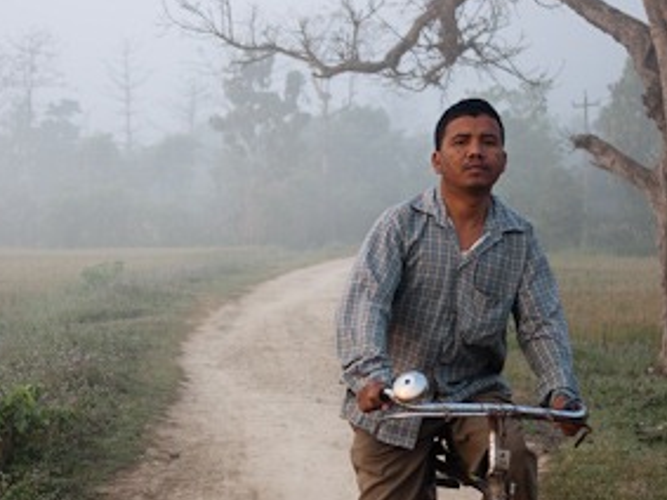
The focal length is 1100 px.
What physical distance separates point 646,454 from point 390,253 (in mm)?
5686

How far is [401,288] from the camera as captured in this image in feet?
12.3

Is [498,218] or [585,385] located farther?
[585,385]

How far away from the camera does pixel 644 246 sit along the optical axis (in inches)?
2000

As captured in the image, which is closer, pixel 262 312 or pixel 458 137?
pixel 458 137

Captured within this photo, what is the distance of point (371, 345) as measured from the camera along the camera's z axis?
3.49 m

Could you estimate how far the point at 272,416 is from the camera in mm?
11009

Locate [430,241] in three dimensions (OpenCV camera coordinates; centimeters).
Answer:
(32, -3, 373)

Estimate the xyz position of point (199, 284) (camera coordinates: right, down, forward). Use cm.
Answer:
(-341, 87, 2779)

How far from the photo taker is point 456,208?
3782 mm

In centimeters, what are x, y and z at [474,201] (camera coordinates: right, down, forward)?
(47, -16, 373)

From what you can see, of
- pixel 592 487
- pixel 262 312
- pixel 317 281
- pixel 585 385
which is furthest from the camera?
pixel 317 281

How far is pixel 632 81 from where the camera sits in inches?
2146

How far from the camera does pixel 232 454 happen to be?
30.6ft

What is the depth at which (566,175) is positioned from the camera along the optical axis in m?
55.8

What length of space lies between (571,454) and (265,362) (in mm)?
6537

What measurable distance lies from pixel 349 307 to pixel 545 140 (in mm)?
66673

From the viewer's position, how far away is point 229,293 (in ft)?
83.0

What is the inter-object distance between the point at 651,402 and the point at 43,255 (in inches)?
1634

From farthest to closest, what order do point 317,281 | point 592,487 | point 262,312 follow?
point 317,281
point 262,312
point 592,487

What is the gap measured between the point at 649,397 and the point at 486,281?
7960 millimetres

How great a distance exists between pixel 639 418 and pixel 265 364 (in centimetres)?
566

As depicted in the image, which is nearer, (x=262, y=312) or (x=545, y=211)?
(x=262, y=312)
